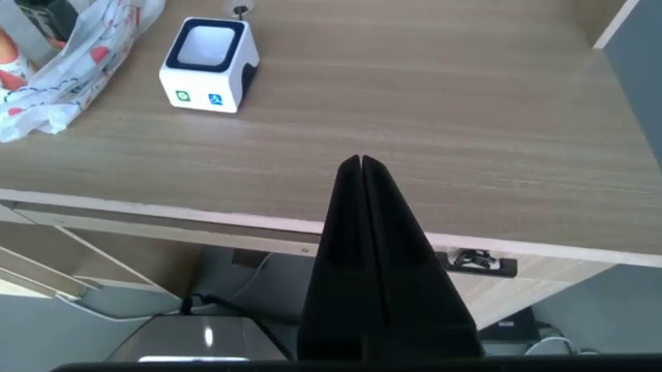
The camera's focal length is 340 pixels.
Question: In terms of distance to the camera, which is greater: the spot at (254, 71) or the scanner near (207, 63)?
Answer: The spot at (254, 71).

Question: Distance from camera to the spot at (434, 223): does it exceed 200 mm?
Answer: Yes.

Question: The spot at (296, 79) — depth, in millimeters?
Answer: 493 mm.

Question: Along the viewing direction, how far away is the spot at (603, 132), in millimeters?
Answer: 429 mm.

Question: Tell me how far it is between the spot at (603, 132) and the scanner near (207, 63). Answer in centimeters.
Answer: 51.2 cm.

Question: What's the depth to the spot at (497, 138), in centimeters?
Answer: 42.6 cm.

